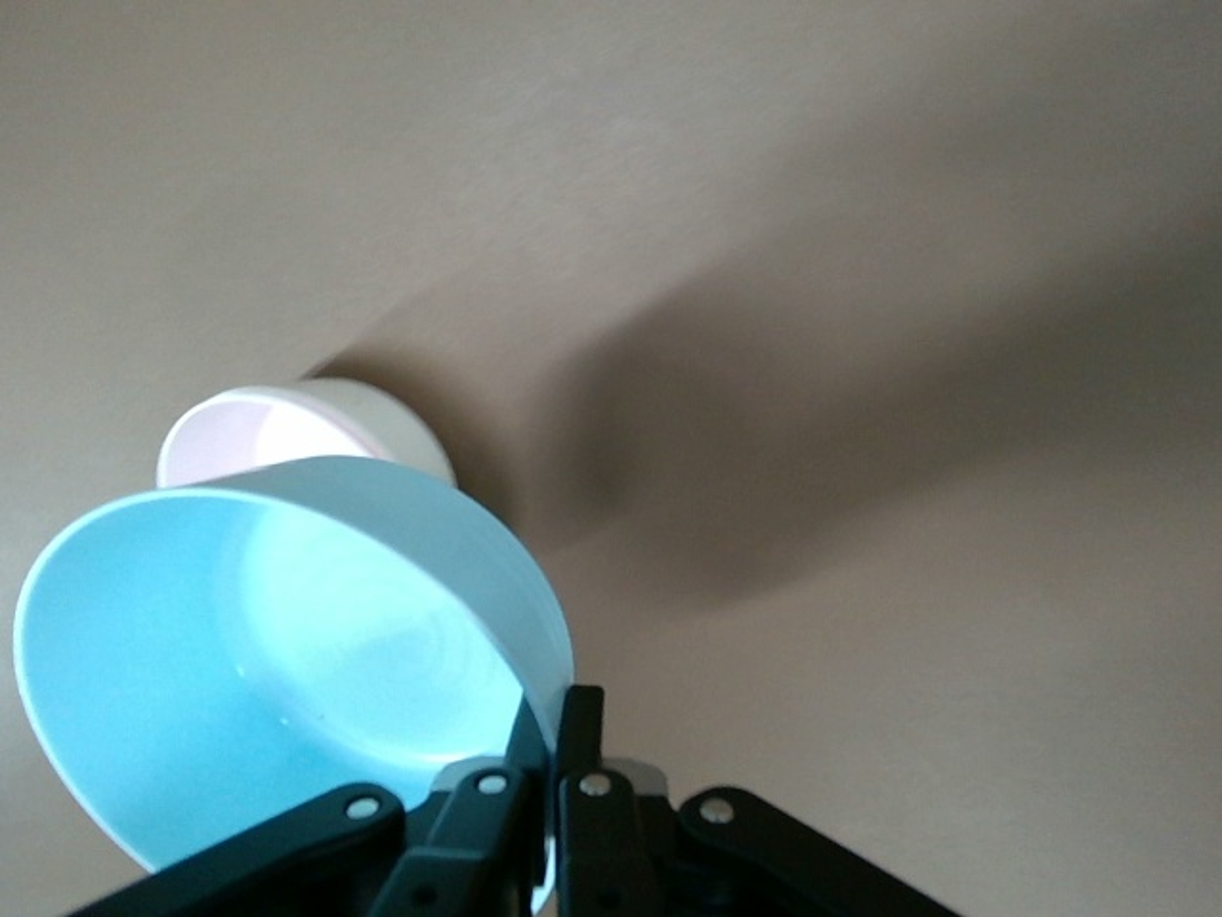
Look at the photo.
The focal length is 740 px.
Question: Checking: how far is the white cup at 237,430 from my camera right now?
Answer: Looking through the camera, the white cup at 237,430 is about 310mm away.

